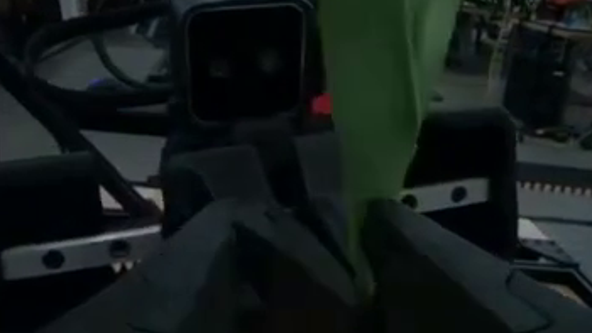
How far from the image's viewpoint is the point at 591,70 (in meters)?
4.652

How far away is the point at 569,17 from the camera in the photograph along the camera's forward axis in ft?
15.365

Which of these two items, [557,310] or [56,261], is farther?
[56,261]

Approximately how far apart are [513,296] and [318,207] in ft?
0.250

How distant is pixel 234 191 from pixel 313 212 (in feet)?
0.084

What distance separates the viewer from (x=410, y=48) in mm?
103

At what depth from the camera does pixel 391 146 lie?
0.107 m

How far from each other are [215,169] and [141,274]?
0.088 meters

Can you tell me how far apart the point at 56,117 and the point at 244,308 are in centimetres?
55.5

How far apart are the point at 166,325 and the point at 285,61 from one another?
0.502ft

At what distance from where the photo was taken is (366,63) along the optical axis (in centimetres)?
10.4

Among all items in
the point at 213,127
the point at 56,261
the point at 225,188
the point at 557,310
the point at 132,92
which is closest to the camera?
the point at 557,310

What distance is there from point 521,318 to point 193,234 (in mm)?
48

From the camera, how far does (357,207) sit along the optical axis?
0.111 metres

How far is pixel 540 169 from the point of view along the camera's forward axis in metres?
3.591

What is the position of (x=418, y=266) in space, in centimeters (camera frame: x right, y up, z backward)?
(1.8, -1.5, -8.4)

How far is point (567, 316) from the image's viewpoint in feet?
0.215

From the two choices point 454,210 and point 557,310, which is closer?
point 557,310

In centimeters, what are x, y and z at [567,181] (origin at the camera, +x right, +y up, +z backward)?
(163.3, -8.6, -345.3)

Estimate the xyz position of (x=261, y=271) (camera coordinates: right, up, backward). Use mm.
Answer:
(-8, -23, -121)

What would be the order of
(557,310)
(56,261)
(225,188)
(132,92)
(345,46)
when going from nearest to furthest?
1. (557,310)
2. (345,46)
3. (225,188)
4. (56,261)
5. (132,92)

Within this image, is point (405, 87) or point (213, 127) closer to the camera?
point (405, 87)

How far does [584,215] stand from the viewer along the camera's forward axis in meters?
2.997
